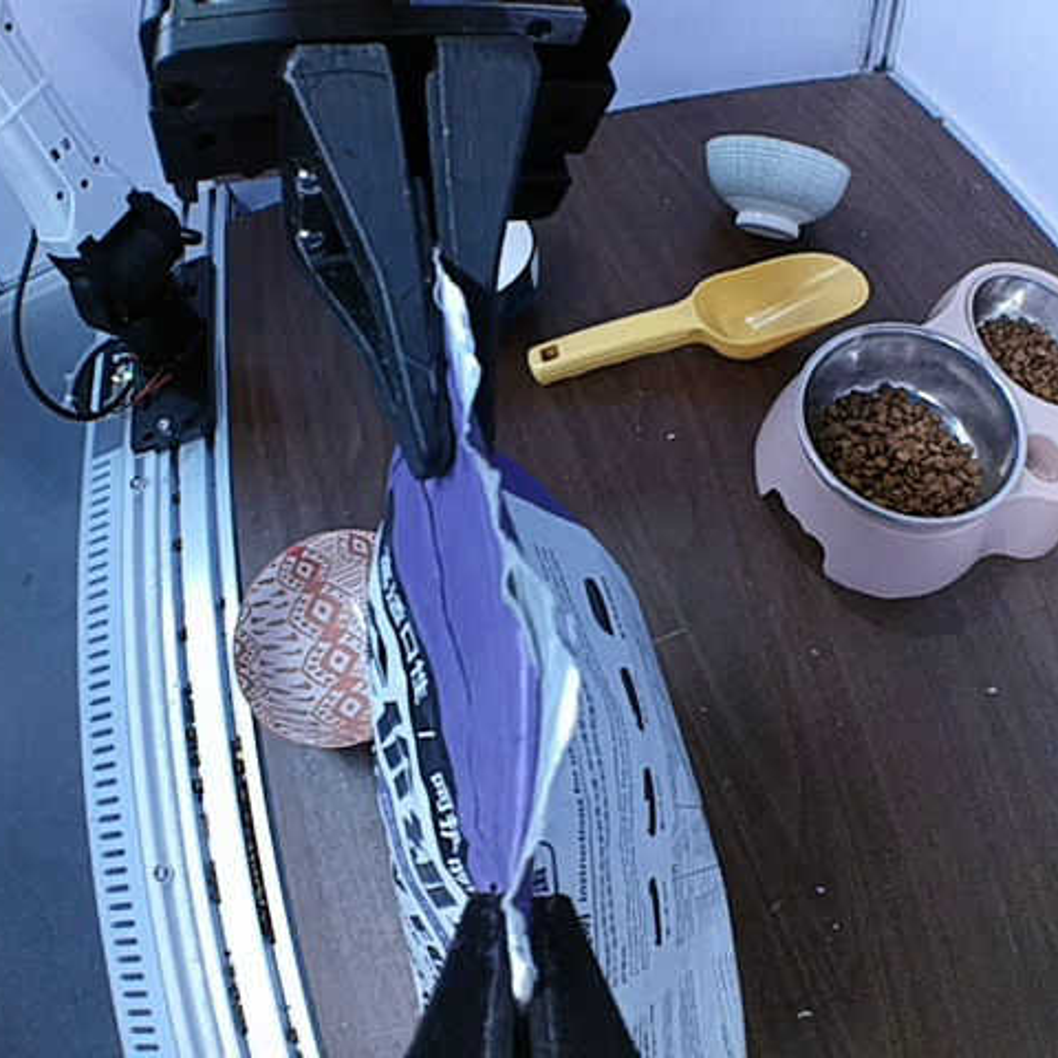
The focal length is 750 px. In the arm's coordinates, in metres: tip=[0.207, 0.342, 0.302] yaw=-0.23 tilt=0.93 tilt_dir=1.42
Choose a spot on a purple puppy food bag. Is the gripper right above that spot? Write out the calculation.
Purple puppy food bag: at (534, 770)
Going straight down, the gripper lands at: (521, 924)
Gap right in the picture ≈ 0.004 m
Gap up in the picture ≈ 0.018 m
Picture right, in the arm's axes = (cos(yaw), sin(yaw)) = (cos(-0.23), sin(-0.23)) = (0.974, -0.228)
Picture up, in the arm's axes = (-sin(yaw), cos(yaw)) = (0.228, 0.974)
Move = gap right × picture right + gap up × picture up = 0.004 × (0.974, -0.228) + 0.018 × (0.228, 0.974) = (0.008, 0.017) m
New position = tip + move = (0.207, 0.342) + (0.008, 0.017) = (0.215, 0.359) m
Length of the move = √(0.008² + 0.017²) = 0.019 m
Lined up (within 0.02 m)? 0.019 < 0.02, so yes
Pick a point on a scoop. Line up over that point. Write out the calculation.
Scoop: at (746, 314)
Going straight down, the gripper lands at: (521, 924)
Gap right in the picture ≈ 0.128 m
Gap up in the picture ≈ 0.346 m
Picture right, in the arm's axes = (cos(yaw), sin(yaw)) = (cos(-0.23), sin(-0.23)) = (0.974, -0.228)
Picture up, in the arm's axes = (-sin(yaw), cos(yaw)) = (0.228, 0.974)
Move = gap right × picture right + gap up × picture up = 0.128 × (0.974, -0.228) + 0.346 × (0.228, 0.974) = (0.204, 0.308) m
New position = tip + move = (0.207, 0.342) + (0.204, 0.308) = (0.411, 0.650) m
Length of the move = √(0.204² + 0.308²) = 0.369 m
Lined up to begin with (within 0.02 m)? 0.369 ≥ 0.02, so no
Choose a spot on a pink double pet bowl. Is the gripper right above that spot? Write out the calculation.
Pink double pet bowl: at (1034, 446)
Going straight down, the gripper lands at: (521, 924)
Gap right in the picture ≈ 0.295 m
Gap up in the picture ≈ 0.224 m
Picture right, in the arm's axes = (cos(yaw), sin(yaw)) = (cos(-0.23), sin(-0.23)) = (0.974, -0.228)
Picture up, in the arm's axes = (-sin(yaw), cos(yaw)) = (0.228, 0.974)
Move = gap right × picture right + gap up × picture up = 0.295 × (0.974, -0.228) + 0.224 × (0.228, 0.974) = (0.338, 0.151) m
New position = tip + move = (0.207, 0.342) + (0.338, 0.151) = (0.545, 0.493) m
Length of the move = √(0.338² + 0.151²) = 0.370 m
Lined up (within 0.02 m)? 0.370 ≥ 0.02, so no
